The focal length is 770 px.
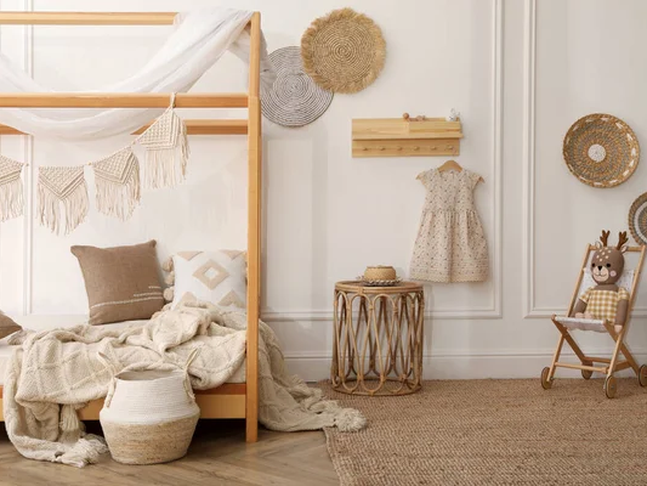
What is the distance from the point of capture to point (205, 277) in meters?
4.00

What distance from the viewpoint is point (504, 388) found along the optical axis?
13.4 ft

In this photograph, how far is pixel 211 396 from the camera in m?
3.07

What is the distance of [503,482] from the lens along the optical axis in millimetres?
2532

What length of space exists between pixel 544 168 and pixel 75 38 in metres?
2.73

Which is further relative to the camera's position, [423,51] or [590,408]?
[423,51]

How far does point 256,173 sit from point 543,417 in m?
1.68

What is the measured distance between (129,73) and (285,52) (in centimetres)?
87

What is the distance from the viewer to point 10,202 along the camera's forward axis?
303 centimetres

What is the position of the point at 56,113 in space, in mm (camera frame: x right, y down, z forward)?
(-1240, -600, 3603)

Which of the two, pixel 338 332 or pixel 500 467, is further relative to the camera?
pixel 338 332

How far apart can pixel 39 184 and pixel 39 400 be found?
2.70 feet

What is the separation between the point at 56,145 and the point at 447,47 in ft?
7.39

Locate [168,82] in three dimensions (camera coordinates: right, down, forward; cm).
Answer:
(-64, -67, 321)

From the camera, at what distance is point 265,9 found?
170 inches

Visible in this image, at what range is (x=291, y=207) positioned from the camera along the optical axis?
435 centimetres

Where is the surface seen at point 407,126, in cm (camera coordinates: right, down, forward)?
(47, -65, 433)

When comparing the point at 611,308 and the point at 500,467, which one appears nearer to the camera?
the point at 500,467

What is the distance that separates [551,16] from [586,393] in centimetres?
212

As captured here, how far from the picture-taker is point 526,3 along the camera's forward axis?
14.4ft

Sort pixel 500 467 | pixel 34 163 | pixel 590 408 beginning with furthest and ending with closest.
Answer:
pixel 34 163, pixel 590 408, pixel 500 467

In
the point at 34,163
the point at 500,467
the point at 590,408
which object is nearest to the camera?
the point at 500,467

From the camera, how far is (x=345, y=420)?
323 centimetres
